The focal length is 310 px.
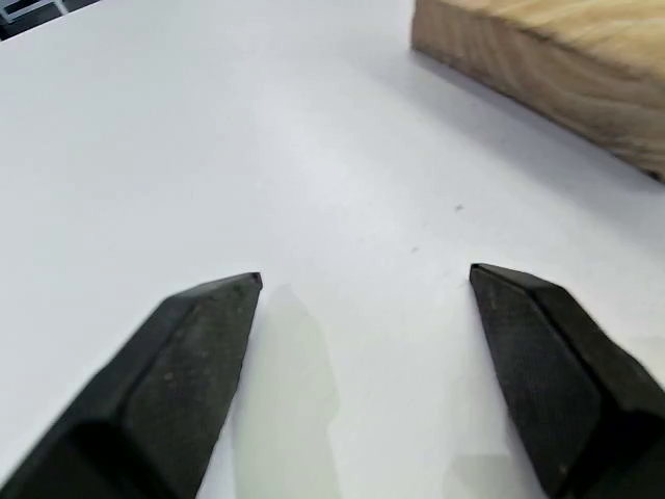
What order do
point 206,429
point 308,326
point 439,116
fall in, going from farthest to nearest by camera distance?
point 439,116
point 308,326
point 206,429

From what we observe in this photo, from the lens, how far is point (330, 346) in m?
0.095

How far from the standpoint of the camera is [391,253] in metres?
0.112

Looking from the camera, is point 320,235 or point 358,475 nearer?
point 358,475

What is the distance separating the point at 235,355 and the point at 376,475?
0.045m

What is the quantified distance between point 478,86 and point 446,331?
13.6 cm

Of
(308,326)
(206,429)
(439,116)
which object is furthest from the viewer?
(439,116)

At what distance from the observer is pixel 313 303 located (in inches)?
4.10

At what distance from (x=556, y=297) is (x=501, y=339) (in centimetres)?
1.6

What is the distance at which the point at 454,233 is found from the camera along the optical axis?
0.114m

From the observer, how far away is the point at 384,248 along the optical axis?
0.113 meters

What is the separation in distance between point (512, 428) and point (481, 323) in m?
0.028

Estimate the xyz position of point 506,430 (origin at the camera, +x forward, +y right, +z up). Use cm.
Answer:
(7.9, 4.1, -4.1)

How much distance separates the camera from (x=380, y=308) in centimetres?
10.1

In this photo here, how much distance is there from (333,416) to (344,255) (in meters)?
0.053

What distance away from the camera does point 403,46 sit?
0.637 ft

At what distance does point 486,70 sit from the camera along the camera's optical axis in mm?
156

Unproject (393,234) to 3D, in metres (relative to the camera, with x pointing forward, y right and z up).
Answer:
(0.116, 0.019, 0.012)

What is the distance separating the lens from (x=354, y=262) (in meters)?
0.111

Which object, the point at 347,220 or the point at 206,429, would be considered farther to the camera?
the point at 347,220

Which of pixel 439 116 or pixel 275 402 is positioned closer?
pixel 275 402

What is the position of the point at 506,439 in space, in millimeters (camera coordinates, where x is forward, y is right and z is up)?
(78, 40, -43)

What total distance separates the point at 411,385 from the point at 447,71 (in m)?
0.170
